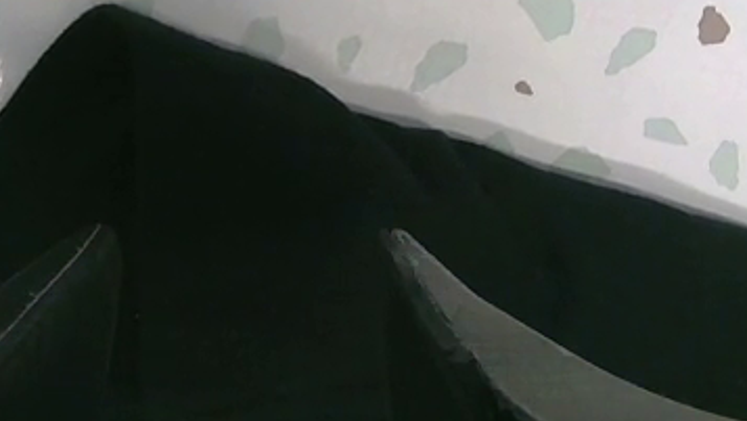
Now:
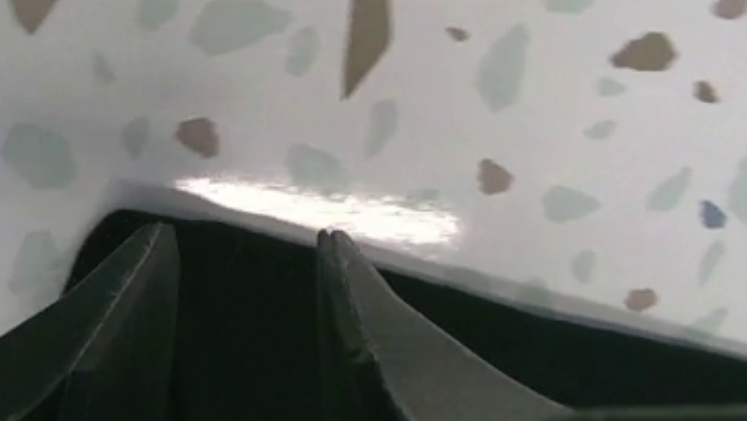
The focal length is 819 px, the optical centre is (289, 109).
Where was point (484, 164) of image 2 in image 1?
[707, 10]
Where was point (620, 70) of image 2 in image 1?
out of view
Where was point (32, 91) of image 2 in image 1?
out of view
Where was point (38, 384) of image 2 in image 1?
on the gripper
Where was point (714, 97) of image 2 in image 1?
out of view
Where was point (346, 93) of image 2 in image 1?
out of view
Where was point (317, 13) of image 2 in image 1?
out of view
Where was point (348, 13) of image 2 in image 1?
out of view
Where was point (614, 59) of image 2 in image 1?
out of view
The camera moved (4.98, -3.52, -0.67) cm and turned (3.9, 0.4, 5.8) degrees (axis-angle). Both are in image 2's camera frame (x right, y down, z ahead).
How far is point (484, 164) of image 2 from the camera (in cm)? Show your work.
In image 1: (707, 10)
Lens distortion: small
Without the rotation = (707, 10) rotated by (-3.9, -0.4, -5.8) degrees = (688, 25)
Parallax in x = 688 - 484 = 204 px
Pixels from centre = 688 - 289 = 399 px
Depth = (focal length * move right - pixels from centre * move ahead) / parallax = (819 * 4.98 - 399 * (-0.67)) / 204 = (4078.62 - (-267.33)) / 204 = 4345.95 / 204 = 21.3 cm
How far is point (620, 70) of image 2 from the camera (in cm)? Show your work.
In image 1: out of view, so can't triangulate
Depth ≈ 21.3 cm
